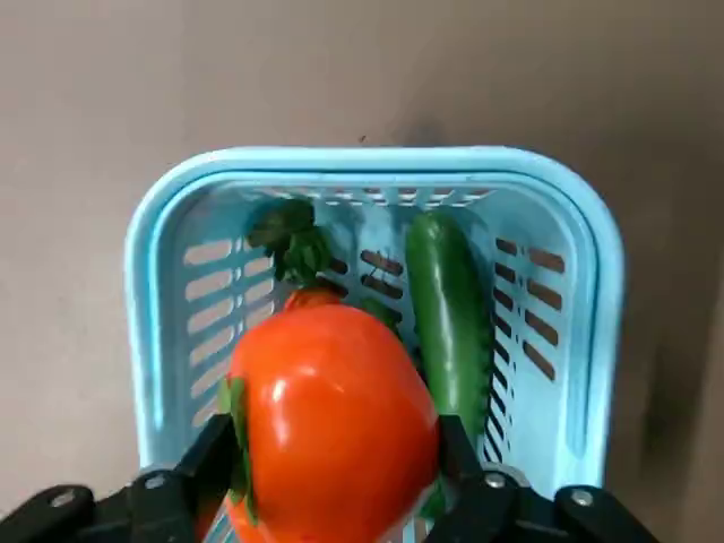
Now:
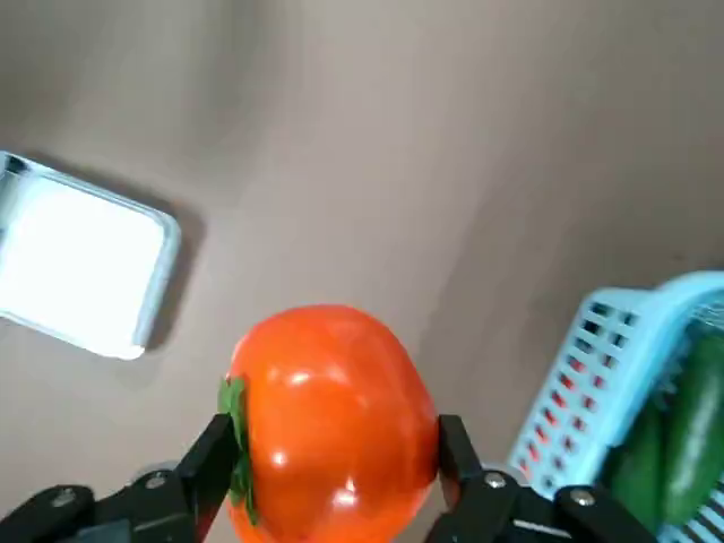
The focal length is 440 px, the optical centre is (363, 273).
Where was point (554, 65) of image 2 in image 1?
out of view
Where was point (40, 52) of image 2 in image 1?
out of view
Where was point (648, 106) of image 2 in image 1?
out of view
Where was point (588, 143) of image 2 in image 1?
[203, 46]
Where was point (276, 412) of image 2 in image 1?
moved
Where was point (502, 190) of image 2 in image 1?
[139, 143]
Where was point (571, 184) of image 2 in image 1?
[207, 104]
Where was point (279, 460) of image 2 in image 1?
moved
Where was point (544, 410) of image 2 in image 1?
hidden
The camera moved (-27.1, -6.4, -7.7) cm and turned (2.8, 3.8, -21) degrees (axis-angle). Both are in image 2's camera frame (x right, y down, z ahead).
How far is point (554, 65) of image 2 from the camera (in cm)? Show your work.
Match in image 1: out of view, so can't triangulate
Estimated depth ≈ 38.3 cm
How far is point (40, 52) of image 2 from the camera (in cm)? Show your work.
Match in image 1: out of view, so can't triangulate
Estimated depth ≈ 41.7 cm
